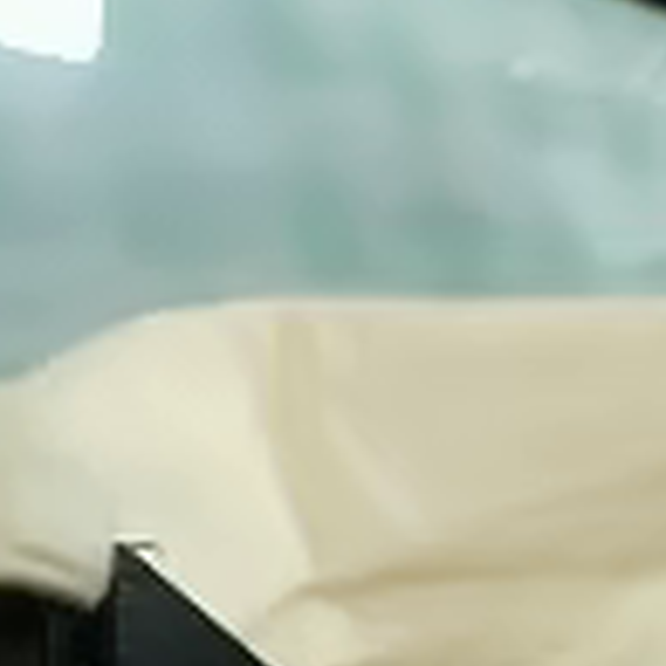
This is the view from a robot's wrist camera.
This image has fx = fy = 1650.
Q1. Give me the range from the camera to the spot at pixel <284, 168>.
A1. 22.8 inches

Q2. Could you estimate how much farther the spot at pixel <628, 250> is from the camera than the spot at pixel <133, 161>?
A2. 8.6 inches

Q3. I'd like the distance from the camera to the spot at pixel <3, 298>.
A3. 18.1 inches

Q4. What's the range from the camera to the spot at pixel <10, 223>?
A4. 18.6 inches

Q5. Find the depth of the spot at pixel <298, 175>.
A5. 23.0 inches

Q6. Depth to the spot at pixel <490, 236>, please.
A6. 26.0 inches

